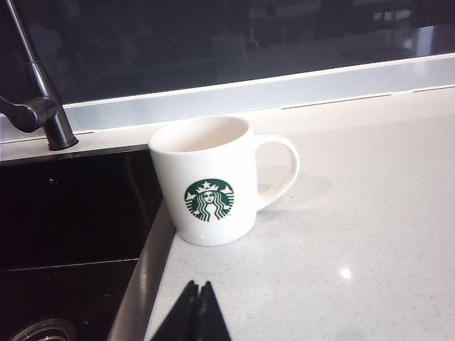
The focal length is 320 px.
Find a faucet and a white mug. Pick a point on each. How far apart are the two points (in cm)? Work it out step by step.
Faucet: pixel (43, 111), depth ≈ 50.7 cm
White mug: pixel (202, 156), depth ≈ 23.3 cm
Offset in the image plane ≈ 28.4 cm
Depth offset = 50.7 - 23.3 = 27.4 cm
Straight-line distance = sqrt(offset in the image plane^2 + depth offset^2) = sqrt(28.4^2 + 27.4^2) = 39.5 cm
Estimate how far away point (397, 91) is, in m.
0.567
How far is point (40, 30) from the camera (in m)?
0.560
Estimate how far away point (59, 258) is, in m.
0.546
